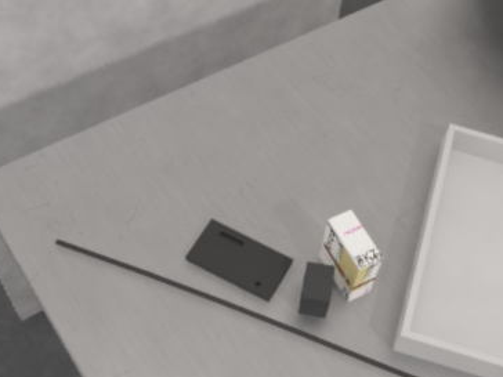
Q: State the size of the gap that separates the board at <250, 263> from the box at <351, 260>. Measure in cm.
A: 3 cm.
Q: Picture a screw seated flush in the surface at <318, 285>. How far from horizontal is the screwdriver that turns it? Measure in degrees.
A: 90°.
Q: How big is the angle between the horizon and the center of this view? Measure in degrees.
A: 57°.
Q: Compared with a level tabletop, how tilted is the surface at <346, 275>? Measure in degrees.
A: 90°.
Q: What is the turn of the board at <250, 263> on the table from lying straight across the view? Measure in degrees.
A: 29°.
